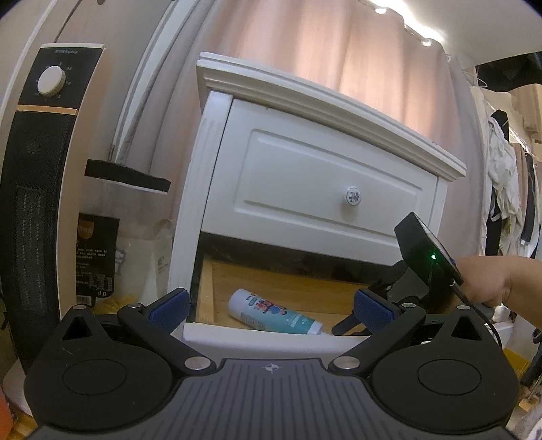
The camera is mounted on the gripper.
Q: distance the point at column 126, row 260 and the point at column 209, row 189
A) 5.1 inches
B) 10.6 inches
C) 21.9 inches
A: B
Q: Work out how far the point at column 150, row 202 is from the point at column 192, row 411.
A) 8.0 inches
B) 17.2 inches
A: B
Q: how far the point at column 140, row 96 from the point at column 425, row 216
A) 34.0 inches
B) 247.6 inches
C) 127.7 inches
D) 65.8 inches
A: A
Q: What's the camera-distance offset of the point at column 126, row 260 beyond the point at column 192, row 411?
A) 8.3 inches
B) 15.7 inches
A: B
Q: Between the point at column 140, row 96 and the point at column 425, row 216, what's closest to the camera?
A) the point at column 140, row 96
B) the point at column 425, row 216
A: B
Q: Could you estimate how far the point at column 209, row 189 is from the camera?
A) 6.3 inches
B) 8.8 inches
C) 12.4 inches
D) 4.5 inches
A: C
